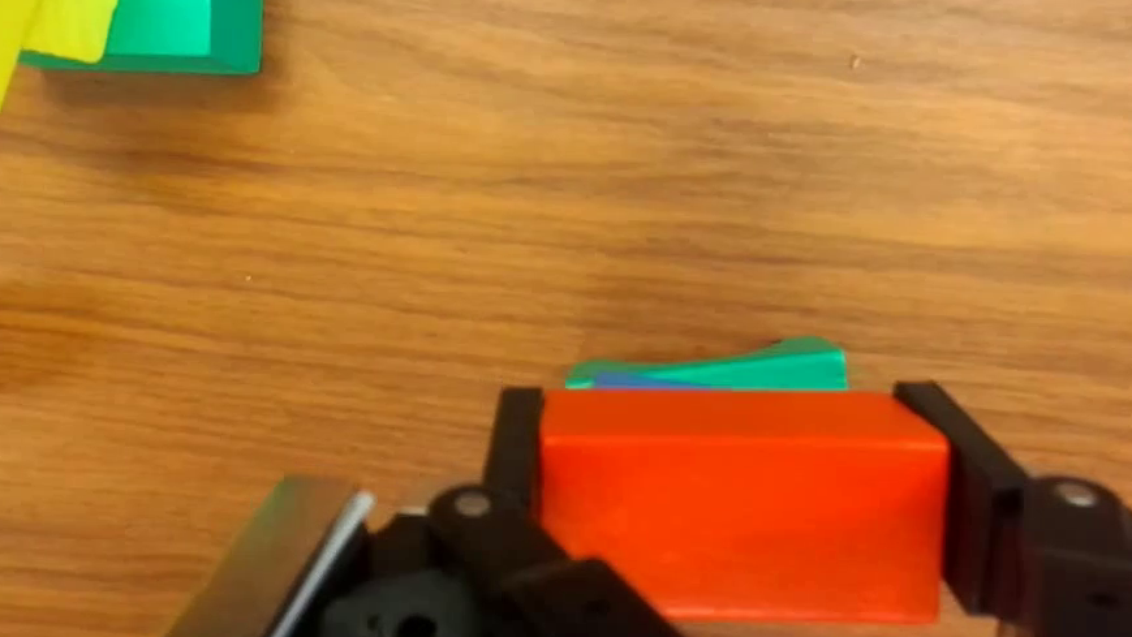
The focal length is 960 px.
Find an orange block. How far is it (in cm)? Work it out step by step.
Position in the image: (753, 498)
Edges: (740, 619), (743, 392)
Apparent span = √((743 − 740)² + (619 − 392)²) = 227 px
Real span ≈ 3.5 cm
Distance from the camera = focal length × real span ÷ apparent span = 960 × 3.5 ÷ 227 = 14.8 cm
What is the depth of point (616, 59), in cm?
23.1
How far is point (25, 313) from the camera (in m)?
0.26
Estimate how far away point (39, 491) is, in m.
0.26
